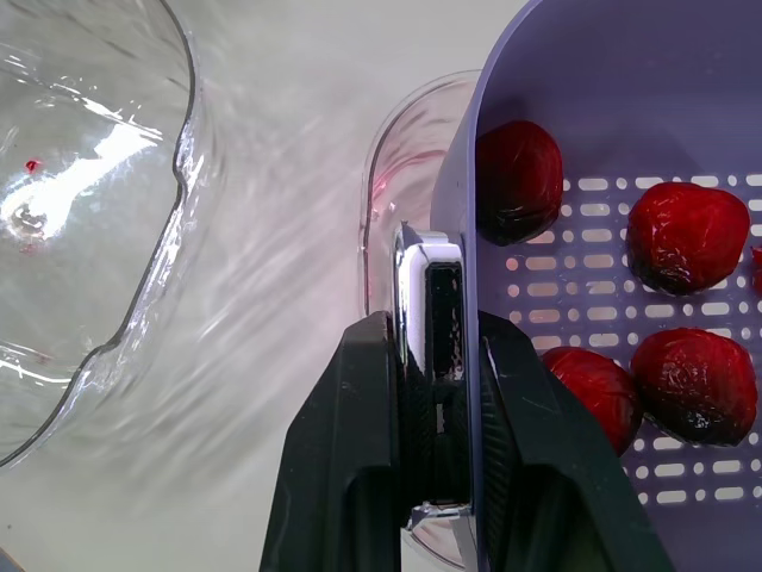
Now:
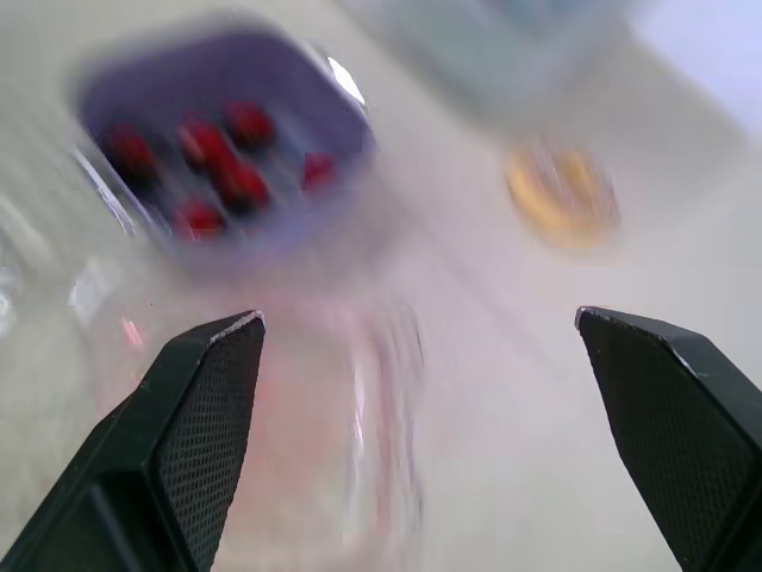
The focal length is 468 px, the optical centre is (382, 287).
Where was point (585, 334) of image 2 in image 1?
on the gripper
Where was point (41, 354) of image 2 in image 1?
[237, 218]
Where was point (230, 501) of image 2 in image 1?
on the gripper
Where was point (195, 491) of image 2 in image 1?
on the gripper
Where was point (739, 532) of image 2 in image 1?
on the gripper
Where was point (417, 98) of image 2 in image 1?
out of view
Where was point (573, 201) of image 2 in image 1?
out of view
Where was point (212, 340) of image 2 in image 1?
on the gripper
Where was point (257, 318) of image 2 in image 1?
on the gripper
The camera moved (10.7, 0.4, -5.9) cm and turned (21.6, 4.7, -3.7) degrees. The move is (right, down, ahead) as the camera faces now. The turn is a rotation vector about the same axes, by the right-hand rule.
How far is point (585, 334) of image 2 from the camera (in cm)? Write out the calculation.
Same point in image 1: it moves with the camera, so can't triangulate
Depth ≈ 10.2 cm
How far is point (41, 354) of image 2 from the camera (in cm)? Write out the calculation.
Same point in image 1: (237, 218)
Lens distortion: small
Without the rotation = (237, 218) rotated by (-21.6, -4.7, 3.7) degrees = (190, 386)
Disparity in x = 190 - 41 = 149 px
Pixels from centre = 190 - 382 = -192 px
Depth = (focal length · move right - pixels from centre · move ahead) / disparity = (468 · 10.7 - (-192) · (-5.9)) / 149 = (5007.6 - 1132.8) / 149 = 3874.8 / 149 = 26.0 cm
